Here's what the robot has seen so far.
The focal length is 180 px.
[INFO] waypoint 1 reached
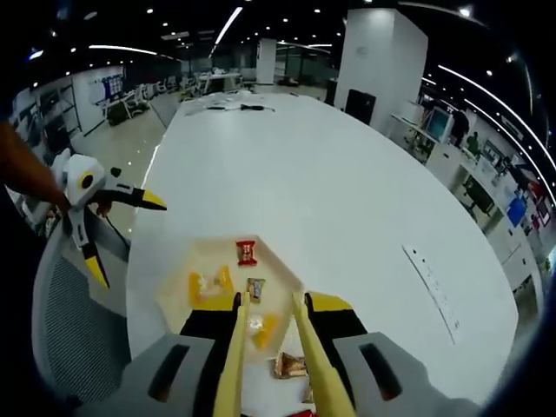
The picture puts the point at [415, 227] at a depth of 16 in.
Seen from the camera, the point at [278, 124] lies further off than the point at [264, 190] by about 14 in.
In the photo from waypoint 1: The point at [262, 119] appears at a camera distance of 33 in.
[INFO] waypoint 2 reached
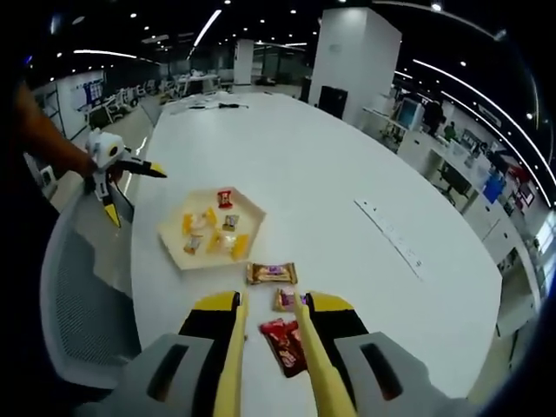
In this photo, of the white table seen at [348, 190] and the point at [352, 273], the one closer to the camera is the point at [352, 273].
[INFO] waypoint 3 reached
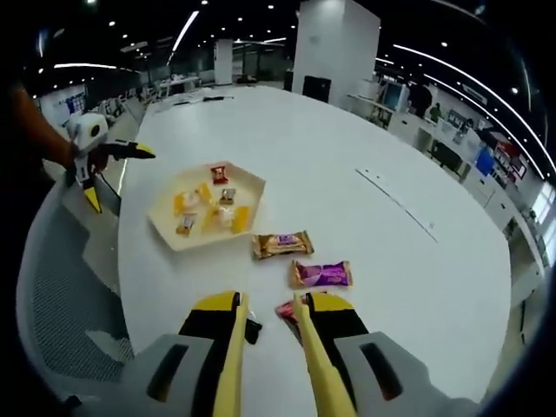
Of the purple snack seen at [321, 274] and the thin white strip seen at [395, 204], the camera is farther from the thin white strip.
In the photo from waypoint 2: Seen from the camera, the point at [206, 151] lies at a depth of 24 in.
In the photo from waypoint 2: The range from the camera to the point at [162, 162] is 21 in.
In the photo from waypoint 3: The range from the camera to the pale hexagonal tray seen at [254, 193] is 13 in.
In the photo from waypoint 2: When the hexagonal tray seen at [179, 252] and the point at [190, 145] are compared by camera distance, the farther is the point at [190, 145].
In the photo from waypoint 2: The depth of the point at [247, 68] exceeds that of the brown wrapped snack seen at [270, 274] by 162 in.
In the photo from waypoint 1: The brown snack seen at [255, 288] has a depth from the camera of 10 in.
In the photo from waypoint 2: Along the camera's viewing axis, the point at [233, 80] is 182 in out.
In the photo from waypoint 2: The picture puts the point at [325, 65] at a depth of 88 in.
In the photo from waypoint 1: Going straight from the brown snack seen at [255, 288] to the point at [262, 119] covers 32 in.
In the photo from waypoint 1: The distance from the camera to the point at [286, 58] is 165 in.
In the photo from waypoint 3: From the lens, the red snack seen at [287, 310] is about 8 in away.
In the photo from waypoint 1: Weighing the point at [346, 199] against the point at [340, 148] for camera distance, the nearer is the point at [346, 199].
